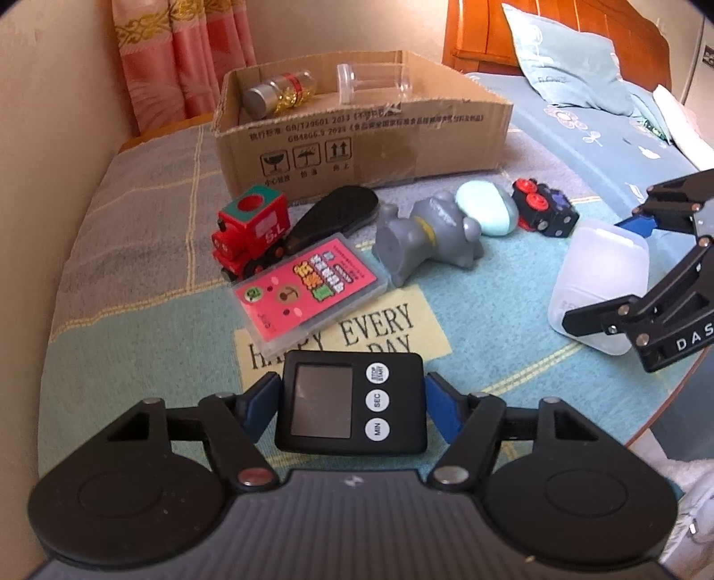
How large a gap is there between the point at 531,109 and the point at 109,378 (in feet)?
3.461

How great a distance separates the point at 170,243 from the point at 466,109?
0.867ft

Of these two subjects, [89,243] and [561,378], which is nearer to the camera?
[561,378]

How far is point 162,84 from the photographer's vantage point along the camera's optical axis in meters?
0.401

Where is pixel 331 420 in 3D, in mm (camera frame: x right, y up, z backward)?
(-10, -54, -143)

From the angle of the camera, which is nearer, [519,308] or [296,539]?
[296,539]

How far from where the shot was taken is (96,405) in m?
0.159

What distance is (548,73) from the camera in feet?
2.551

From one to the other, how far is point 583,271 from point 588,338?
0.043 m

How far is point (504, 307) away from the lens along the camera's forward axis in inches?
8.06

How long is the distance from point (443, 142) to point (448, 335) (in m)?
0.166

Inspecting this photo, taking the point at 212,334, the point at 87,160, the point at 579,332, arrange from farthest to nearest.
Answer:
the point at 87,160 → the point at 212,334 → the point at 579,332

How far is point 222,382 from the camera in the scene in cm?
17.6

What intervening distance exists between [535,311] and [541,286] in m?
0.026

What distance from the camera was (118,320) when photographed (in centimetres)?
19.6

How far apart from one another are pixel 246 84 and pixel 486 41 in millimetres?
948

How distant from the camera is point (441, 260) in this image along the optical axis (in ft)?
0.708

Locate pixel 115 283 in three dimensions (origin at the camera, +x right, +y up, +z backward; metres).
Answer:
(-0.188, 0.014, -0.214)

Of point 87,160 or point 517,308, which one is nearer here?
point 517,308

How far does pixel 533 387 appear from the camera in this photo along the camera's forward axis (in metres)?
0.171

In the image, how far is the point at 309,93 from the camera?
0.363 m

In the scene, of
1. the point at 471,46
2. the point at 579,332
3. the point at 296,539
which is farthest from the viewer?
the point at 471,46

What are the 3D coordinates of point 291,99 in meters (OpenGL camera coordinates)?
(-0.075, 0.242, -0.345)
